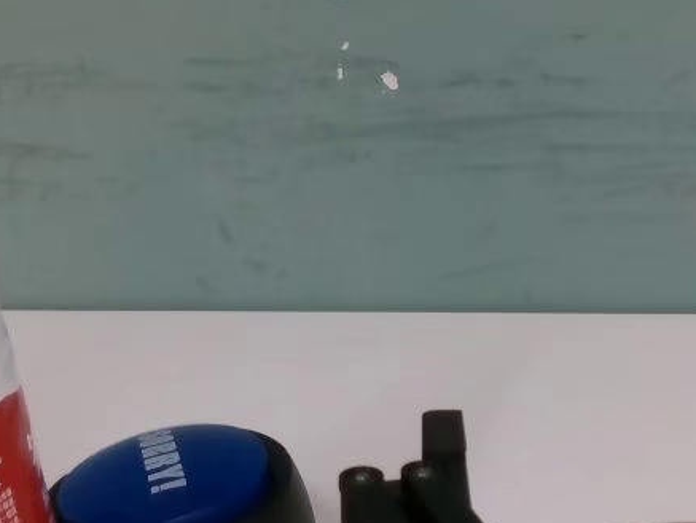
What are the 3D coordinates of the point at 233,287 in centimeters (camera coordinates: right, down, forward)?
(-6.5, 1.5, 55.6)

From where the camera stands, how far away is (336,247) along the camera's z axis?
52.7 centimetres

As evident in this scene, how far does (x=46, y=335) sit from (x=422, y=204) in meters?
0.225

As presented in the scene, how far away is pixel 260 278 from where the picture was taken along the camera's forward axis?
1.800 ft

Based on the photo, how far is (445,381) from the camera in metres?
0.430

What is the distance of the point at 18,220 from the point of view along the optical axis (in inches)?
23.22

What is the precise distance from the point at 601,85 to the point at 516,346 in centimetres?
13.0

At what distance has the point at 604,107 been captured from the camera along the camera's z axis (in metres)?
0.456

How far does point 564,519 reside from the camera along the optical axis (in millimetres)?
316

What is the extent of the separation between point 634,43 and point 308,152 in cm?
17.5

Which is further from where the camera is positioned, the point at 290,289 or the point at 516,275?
the point at 290,289

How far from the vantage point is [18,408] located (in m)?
0.240

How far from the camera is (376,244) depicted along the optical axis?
518 mm

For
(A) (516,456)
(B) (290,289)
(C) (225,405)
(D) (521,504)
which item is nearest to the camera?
(D) (521,504)

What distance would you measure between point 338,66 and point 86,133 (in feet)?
0.511

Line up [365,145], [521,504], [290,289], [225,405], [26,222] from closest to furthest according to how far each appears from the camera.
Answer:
1. [521,504]
2. [225,405]
3. [365,145]
4. [290,289]
5. [26,222]

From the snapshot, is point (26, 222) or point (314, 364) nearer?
point (314, 364)

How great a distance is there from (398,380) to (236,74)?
18.8 cm

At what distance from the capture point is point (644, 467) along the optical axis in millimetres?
340

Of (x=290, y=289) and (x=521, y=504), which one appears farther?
(x=290, y=289)

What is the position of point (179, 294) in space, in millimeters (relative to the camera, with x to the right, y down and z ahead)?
(-98, 19, 570)

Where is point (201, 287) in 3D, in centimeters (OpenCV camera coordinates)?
(-8.4, 1.5, 56.3)

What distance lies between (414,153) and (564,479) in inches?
8.21
